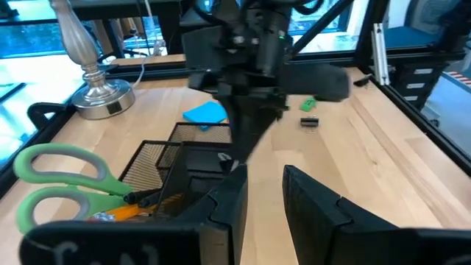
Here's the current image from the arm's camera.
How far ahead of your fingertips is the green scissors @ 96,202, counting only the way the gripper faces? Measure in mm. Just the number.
75

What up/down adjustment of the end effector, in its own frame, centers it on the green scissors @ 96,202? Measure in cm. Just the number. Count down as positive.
6.9

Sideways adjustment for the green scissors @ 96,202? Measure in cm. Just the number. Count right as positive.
-13.2

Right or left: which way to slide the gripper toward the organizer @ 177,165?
left

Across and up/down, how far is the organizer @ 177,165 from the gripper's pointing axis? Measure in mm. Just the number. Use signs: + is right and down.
(-83, 76)

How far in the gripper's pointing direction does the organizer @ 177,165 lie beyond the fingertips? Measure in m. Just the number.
0.160

